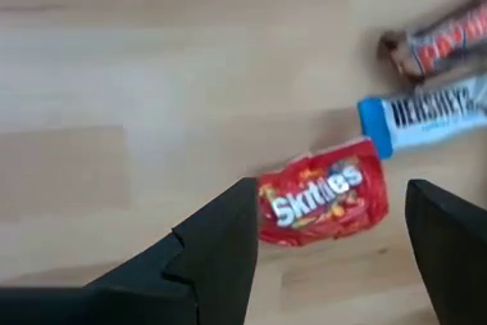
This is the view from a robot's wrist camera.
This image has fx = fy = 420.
**Sweeping upward from the bottom border of the picture, would the red packet near (321, 198) be reached after the blue bar near (436, 109)?
A. no
B. yes**
A. no

**If a vertical crop line were drawn between the red packet near (321, 198) and the brown bar near (458, 31), which side, left or right, should you keep to retain the red packet near (321, 198)?
A. left
B. right**
A. left

**If the red packet near (321, 198) were moved to the other side of the brown bar near (458, 31), which way would it travel in the picture, right or left?
A. right
B. left**
A. right

**Hit the blue bar near (436, 109) sideways toward the nearest side edge of the frame. Which way is that, right or left?
A. right
B. left**
A. right

